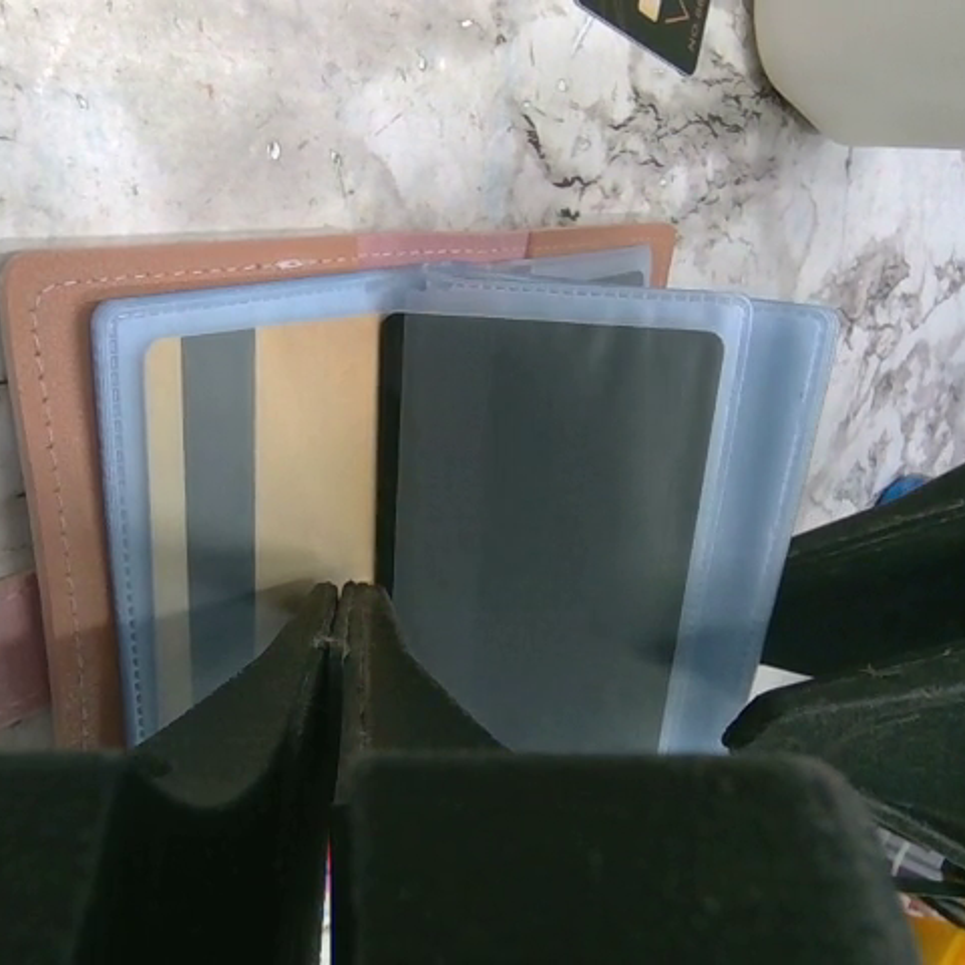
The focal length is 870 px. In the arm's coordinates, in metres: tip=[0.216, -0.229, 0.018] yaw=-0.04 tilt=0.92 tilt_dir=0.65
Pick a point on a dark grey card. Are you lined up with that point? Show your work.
Dark grey card: pixel (543, 413)
Spot straight below the gripper: (300, 582)
Offset right in the image: about 0.023 m
Offset up in the image: about 0.033 m
Image right, in the arm's axes = (cos(yaw), sin(yaw)) = (cos(-0.04), sin(-0.04)) = (0.999, -0.040)
Image up, in the arm's axes = (-sin(yaw), cos(yaw)) = (0.040, 0.999)
Move = offset right * image right + offset up * image up = 0.023 * (0.999, -0.040) + 0.033 * (0.040, 0.999) = (0.024, 0.032) m
New position = tip + move = (0.216, -0.229) + (0.024, 0.032) = (0.240, -0.197) m
Distance to move = sqrt(0.024^2 + 0.032^2) = 0.040 m
Lined up (within 0.02 m)? 0.040 >= 0.02, so no
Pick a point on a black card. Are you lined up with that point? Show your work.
Black card: pixel (674, 41)
Spot straight below the gripper: (300, 582)
Offset right in the image: about 0.112 m
Offset up in the image: about 0.098 m
Image right, in the arm's axes = (cos(yaw), sin(yaw)) = (cos(-0.04), sin(-0.04)) = (0.999, -0.040)
Image up, in the arm's axes = (-sin(yaw), cos(yaw)) = (0.040, 0.999)
Move = offset right * image right + offset up * image up = 0.112 * (0.999, -0.040) + 0.098 * (0.040, 0.999) = (0.116, 0.093) m
New position = tip + move = (0.216, -0.229) + (0.116, 0.093) = (0.332, -0.136) m
Distance to move = sqrt(0.116^2 + 0.093^2) = 0.149 m
Lined up (within 0.02 m)? 0.149 >= 0.02, so no
